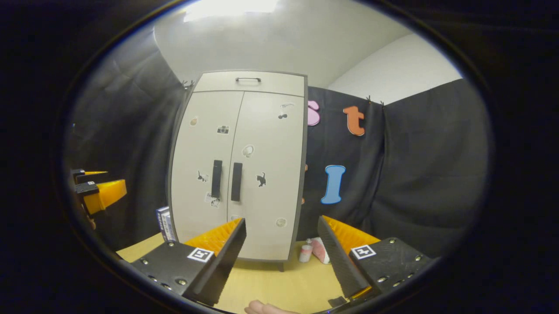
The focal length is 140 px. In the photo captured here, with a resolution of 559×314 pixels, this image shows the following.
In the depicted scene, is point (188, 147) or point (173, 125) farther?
point (173, 125)

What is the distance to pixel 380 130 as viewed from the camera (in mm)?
917

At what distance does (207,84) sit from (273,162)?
0.514 meters

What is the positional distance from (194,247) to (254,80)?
667 mm

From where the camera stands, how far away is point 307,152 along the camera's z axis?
916 millimetres

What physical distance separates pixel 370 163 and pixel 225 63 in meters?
2.356

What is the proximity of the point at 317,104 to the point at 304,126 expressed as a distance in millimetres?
572

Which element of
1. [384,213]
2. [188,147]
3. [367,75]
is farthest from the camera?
[367,75]

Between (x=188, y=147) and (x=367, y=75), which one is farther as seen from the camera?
(x=367, y=75)

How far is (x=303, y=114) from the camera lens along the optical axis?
0.528 m

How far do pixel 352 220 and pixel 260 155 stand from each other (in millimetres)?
963

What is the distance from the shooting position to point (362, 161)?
3.031 ft

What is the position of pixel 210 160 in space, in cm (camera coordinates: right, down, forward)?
(-25.6, -0.1, 46.8)

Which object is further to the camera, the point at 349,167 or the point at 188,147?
the point at 349,167

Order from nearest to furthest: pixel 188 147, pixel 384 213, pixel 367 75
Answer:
1. pixel 188 147
2. pixel 384 213
3. pixel 367 75

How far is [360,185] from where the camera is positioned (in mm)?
907

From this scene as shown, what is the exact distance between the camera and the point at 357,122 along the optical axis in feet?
3.062

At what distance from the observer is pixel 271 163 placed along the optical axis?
0.496 metres

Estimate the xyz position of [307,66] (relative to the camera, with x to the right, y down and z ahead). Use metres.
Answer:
(0.419, -1.688, 1.703)

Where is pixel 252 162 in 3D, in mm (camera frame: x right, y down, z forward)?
(-99, 10, 488)

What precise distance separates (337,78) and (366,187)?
215.1 centimetres

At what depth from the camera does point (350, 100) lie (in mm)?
965

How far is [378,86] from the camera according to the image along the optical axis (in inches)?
42.03
